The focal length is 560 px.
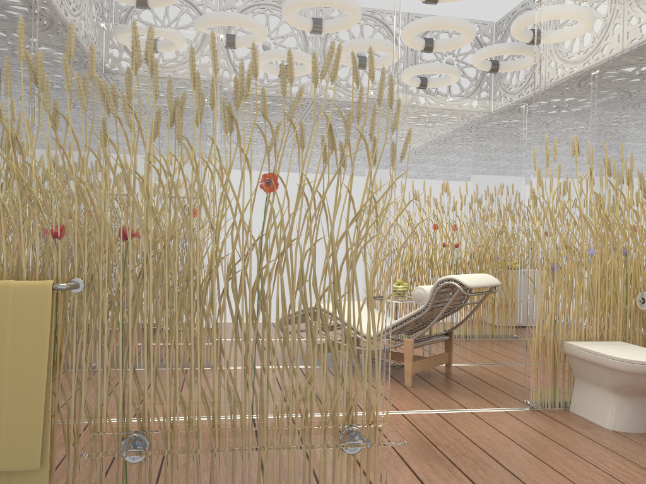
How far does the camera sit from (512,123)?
6.14 meters

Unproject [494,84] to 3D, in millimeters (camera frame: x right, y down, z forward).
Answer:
(2291, -2098, 7457)

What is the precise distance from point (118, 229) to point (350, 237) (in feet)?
2.56

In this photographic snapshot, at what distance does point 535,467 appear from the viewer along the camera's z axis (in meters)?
2.57

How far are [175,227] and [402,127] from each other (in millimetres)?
4417

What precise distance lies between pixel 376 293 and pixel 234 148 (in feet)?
2.32

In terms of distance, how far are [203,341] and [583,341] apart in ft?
8.59

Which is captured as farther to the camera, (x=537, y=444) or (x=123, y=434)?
(x=537, y=444)

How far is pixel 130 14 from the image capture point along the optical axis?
6.03ft

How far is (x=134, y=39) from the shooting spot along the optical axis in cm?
184

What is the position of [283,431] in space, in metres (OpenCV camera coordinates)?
(-0.13, 0.62, 1.82)

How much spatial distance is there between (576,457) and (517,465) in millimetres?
345

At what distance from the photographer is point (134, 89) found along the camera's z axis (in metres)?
1.84

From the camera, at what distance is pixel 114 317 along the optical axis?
183 centimetres

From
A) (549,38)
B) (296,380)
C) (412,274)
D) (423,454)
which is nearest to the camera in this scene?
(296,380)

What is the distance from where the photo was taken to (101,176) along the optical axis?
1.82 meters

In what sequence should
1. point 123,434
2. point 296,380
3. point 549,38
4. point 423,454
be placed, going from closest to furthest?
point 123,434 < point 296,380 < point 423,454 < point 549,38

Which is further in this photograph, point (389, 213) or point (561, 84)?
point (561, 84)

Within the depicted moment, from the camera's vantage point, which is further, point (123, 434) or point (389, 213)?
point (389, 213)

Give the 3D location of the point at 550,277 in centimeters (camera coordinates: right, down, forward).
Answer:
(142, 22, 348)

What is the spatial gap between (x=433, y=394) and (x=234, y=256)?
236cm

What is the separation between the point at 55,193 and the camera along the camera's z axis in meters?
1.80

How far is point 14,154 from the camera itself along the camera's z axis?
1.78 meters
